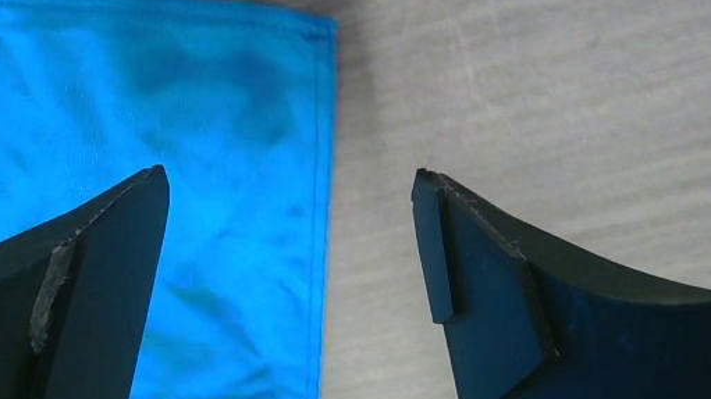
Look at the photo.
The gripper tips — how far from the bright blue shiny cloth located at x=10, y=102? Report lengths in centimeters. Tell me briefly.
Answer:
10.7 cm, roughly.
